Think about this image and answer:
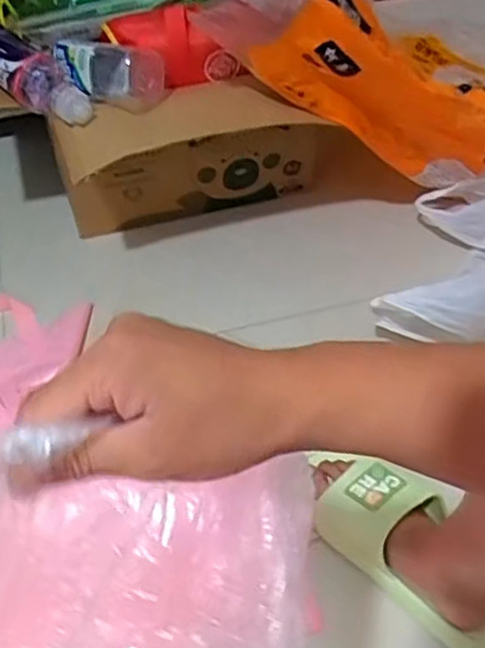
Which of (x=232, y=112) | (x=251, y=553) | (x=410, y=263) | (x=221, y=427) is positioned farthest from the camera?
(x=410, y=263)

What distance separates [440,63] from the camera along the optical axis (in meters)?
1.130

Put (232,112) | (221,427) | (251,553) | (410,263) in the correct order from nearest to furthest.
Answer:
(221,427)
(251,553)
(232,112)
(410,263)

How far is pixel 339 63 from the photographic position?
0.797 meters

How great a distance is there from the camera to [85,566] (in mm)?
274

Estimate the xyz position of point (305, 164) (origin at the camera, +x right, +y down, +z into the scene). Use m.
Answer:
(0.101, -0.257, 1.076)

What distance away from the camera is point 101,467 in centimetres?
25.8

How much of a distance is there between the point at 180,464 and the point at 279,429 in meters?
0.040

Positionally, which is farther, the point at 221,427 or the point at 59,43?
the point at 59,43

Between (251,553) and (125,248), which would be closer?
(251,553)

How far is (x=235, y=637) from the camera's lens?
0.290m

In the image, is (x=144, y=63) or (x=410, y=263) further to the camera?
(x=410, y=263)

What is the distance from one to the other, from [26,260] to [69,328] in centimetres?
22.3

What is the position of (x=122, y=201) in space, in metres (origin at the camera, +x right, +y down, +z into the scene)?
(-0.187, -0.190, 1.034)

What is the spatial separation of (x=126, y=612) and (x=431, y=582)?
1.548ft

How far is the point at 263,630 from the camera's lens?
11.63 inches

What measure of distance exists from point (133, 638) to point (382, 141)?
2.653 feet

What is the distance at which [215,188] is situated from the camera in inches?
42.22

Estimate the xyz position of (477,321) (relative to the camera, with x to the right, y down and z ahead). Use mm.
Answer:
(286, -3, 819)

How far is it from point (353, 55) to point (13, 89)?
1.399ft

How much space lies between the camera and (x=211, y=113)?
823 millimetres

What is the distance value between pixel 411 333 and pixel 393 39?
48.7 centimetres

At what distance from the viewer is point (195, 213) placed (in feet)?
3.586
